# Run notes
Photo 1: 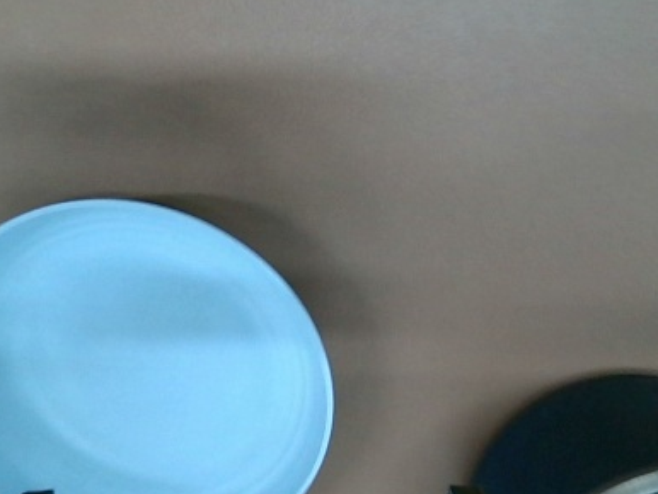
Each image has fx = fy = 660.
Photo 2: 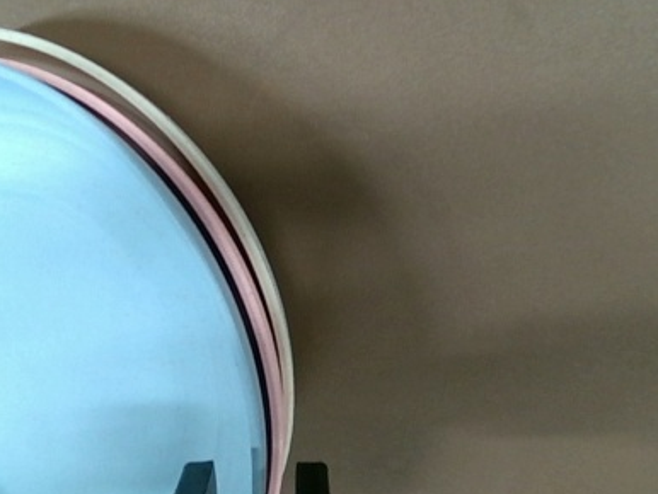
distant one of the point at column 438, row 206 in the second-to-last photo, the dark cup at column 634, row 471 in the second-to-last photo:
the point at column 438, row 206 in the second-to-last photo
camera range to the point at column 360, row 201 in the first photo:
12.1 inches
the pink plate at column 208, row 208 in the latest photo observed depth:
6.5 inches
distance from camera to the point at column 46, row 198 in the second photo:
7.6 inches
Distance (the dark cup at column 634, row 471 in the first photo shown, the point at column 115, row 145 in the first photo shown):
10.2 inches
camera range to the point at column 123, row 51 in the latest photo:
7.5 inches
